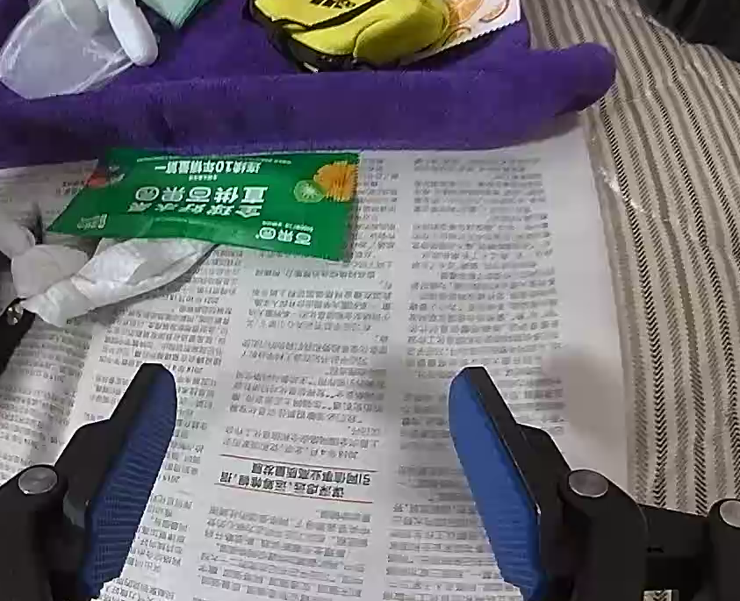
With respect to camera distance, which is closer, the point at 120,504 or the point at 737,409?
the point at 120,504

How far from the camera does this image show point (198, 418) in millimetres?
176

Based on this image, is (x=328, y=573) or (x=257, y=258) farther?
(x=257, y=258)

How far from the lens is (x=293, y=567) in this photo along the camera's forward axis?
5.97 inches

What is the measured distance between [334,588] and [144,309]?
0.125 metres

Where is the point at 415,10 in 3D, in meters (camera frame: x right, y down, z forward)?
(0.021, -0.116, 0.195)

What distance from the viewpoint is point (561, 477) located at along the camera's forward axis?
8.3 cm

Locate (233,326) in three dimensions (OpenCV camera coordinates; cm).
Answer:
(-4.9, 1.0, 19.0)

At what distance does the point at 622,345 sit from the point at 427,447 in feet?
0.247

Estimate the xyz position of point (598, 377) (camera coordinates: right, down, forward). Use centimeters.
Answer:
(7.5, 2.7, 16.6)

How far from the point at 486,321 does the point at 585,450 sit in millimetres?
55

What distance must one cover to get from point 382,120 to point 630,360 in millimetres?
128

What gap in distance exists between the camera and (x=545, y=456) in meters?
0.089

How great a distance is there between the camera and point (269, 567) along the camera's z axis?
0.152 metres

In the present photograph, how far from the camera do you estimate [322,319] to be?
188 millimetres

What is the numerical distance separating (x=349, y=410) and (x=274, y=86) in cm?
12.2

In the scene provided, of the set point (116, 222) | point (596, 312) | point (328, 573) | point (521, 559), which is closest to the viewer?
point (521, 559)

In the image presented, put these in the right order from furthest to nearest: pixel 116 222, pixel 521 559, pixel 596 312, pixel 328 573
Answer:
pixel 116 222, pixel 596 312, pixel 328 573, pixel 521 559

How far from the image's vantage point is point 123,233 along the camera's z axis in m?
0.196

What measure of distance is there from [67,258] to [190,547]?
122 mm

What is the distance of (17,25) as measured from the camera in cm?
27.6

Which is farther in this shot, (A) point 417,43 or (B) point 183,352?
(A) point 417,43

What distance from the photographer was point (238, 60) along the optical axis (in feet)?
0.805
